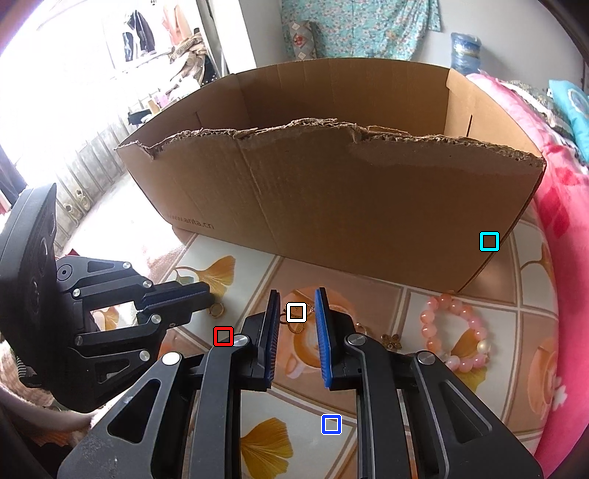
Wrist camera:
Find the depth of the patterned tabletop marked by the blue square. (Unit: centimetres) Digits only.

9.9

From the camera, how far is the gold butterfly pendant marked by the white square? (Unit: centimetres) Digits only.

14.9

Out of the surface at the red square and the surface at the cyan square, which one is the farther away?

surface at the red square

